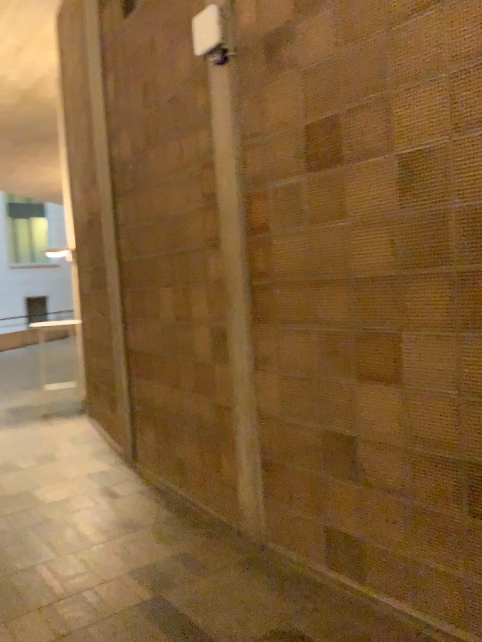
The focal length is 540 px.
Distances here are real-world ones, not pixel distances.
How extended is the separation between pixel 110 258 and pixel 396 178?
3.07 m

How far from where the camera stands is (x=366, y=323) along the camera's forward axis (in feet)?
8.05

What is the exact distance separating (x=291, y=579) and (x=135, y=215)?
110 inches

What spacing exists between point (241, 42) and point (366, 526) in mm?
2555

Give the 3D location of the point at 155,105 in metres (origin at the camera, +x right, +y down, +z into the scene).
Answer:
(-0.60, -1.48, 3.75)

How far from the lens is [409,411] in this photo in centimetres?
233

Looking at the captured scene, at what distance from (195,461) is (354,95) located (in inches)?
99.0

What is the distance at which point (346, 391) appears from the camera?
2.58 m

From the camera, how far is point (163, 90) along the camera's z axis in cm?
363

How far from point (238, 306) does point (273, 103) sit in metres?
1.09

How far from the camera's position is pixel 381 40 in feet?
7.42

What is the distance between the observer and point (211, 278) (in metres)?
3.33

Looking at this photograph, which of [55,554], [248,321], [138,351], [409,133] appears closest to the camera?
[409,133]

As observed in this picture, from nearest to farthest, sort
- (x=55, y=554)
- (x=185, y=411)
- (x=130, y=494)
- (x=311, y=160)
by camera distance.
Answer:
(x=311, y=160), (x=55, y=554), (x=185, y=411), (x=130, y=494)

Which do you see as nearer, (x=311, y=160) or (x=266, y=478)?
(x=311, y=160)

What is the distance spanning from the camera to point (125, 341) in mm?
4672

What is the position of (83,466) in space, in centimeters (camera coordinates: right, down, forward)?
(-142, 132, 484)

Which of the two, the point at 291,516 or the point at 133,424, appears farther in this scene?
the point at 133,424

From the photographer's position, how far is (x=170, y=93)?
355 cm

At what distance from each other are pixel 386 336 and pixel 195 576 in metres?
1.66

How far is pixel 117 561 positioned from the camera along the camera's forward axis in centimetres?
311

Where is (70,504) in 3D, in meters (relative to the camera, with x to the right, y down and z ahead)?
(-1.27, 1.37, 4.01)

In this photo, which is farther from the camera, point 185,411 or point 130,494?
point 130,494
